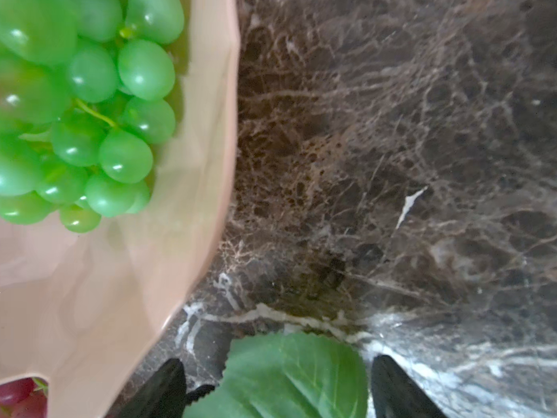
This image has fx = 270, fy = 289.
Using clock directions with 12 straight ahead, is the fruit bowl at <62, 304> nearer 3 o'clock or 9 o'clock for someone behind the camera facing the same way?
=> 9 o'clock.
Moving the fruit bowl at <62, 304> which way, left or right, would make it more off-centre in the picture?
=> Left.
